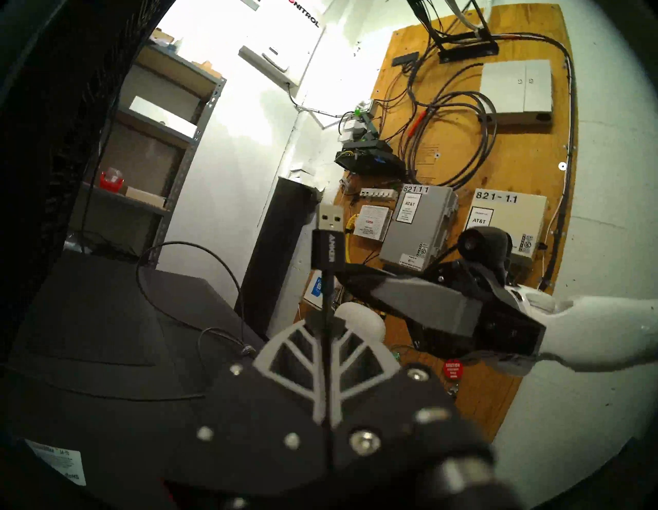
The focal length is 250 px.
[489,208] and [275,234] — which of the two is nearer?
[489,208]

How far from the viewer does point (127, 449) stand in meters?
0.131

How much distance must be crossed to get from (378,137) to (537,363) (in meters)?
1.376

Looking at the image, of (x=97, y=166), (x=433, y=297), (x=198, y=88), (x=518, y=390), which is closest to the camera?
(x=433, y=297)

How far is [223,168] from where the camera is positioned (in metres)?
1.591

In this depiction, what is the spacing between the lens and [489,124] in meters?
0.966

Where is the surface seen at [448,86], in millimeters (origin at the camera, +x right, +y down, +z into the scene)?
(646, -884, 1200)

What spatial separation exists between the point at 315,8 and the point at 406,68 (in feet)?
3.190

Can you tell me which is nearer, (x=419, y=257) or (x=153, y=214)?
(x=419, y=257)

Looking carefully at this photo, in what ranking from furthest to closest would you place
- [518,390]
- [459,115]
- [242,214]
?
[242,214] → [459,115] → [518,390]

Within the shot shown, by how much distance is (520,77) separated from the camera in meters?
0.862

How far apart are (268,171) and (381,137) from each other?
2.749 feet

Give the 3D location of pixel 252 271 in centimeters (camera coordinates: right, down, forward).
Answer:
(-51.3, 12.5, 169.9)

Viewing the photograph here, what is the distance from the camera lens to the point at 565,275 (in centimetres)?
73.6

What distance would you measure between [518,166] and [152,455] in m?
1.280

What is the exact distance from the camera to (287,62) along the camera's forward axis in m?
1.592

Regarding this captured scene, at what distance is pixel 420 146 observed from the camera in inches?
49.85

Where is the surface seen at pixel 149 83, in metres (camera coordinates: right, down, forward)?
(-1.000, -0.957, 1.179)

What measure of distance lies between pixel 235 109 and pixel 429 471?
6.259 ft

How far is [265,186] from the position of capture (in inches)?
71.43

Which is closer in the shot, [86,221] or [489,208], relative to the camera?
[489,208]

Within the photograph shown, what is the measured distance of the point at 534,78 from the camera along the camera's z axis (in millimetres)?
816

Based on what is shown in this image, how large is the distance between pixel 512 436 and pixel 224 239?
1.852 m
